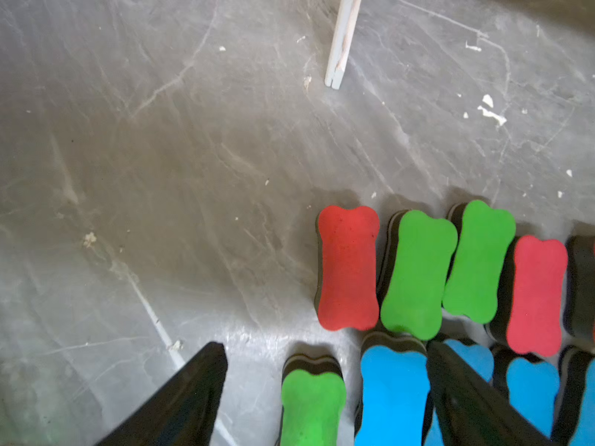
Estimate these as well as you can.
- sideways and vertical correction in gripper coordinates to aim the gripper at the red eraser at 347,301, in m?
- Move the gripper 0.015 metres right and 0.024 metres down.
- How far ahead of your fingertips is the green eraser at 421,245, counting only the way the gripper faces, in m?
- Approximately 0.071 metres.
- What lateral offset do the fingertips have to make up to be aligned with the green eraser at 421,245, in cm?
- My estimate is 6.3 centimetres right.
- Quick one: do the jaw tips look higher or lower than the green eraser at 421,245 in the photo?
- In the photo, the jaw tips appear lower than the green eraser at 421,245.
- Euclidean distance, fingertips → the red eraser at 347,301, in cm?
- 5.9 centimetres.
